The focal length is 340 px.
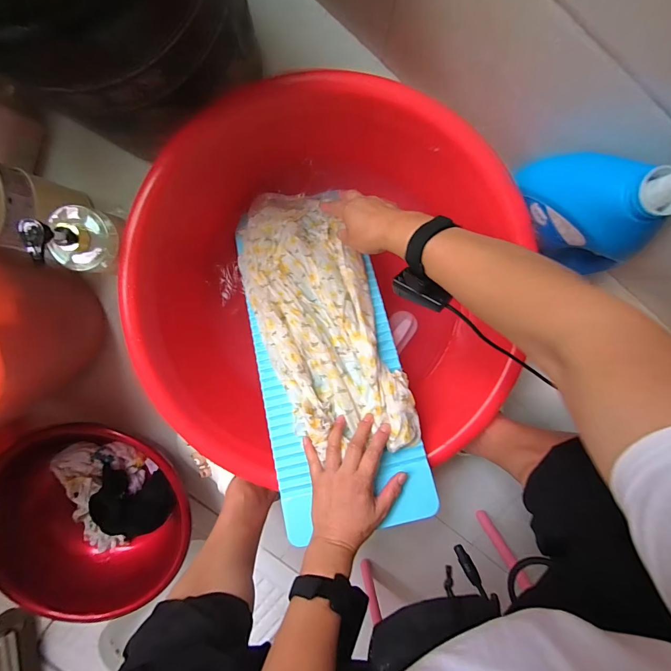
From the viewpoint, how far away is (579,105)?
43.3cm

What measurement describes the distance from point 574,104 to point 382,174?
0.26m

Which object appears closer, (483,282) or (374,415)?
(483,282)

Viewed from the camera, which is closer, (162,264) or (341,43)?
(162,264)

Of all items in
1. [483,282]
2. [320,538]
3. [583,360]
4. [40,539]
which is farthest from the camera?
[40,539]

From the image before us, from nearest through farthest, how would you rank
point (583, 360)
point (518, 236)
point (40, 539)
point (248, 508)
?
point (583, 360) < point (518, 236) < point (248, 508) < point (40, 539)

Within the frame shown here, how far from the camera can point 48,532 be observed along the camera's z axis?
0.65 meters

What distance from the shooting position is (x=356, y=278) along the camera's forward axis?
557 millimetres

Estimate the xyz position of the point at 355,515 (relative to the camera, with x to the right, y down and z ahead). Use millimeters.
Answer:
(25, 236, 440)

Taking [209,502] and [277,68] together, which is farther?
[209,502]

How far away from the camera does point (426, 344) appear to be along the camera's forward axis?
0.67m

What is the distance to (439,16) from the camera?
0.47 m

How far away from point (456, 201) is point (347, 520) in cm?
47.5

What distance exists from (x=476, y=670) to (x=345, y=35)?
839mm

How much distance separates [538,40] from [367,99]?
21.2 centimetres

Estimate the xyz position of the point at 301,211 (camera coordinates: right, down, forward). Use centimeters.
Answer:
(-6.1, -21.9, 59.8)

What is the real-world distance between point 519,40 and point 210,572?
2.587ft

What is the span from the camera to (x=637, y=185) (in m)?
0.39

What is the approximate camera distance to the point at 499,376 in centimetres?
51.7

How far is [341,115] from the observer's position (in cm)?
50.8

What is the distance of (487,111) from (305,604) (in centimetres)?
73.7

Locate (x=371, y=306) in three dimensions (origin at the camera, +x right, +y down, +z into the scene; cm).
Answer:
(5.9, -4.8, 55.8)

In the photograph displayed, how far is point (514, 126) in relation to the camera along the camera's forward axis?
53.6 centimetres
